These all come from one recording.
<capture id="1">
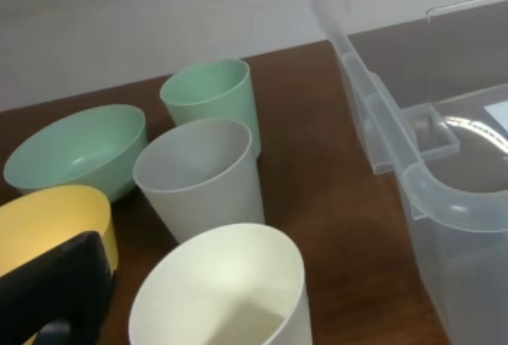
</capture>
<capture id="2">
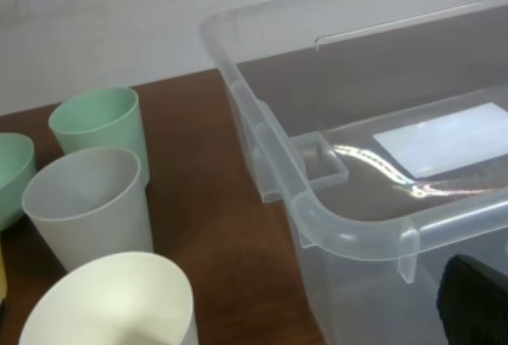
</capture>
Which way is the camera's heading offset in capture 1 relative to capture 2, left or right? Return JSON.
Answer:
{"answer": "left"}
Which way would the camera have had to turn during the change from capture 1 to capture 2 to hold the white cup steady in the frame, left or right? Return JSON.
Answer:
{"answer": "left"}
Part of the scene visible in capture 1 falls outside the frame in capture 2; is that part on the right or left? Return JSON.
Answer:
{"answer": "left"}
